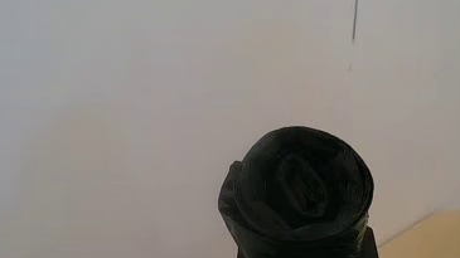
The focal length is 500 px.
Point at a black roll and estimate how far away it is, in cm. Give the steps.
Location: (296, 199)
Opposite edges: (235, 237), (362, 237)
Size in pixels = 362 - 235 = 127 px
Real size ≈ 3.9 cm
Depth = focal length · real size / size in pixels = 500 · 3.9 / 127 = 15.4 cm
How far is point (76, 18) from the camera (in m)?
0.269
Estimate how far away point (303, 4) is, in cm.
37.2
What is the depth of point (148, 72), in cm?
31.1
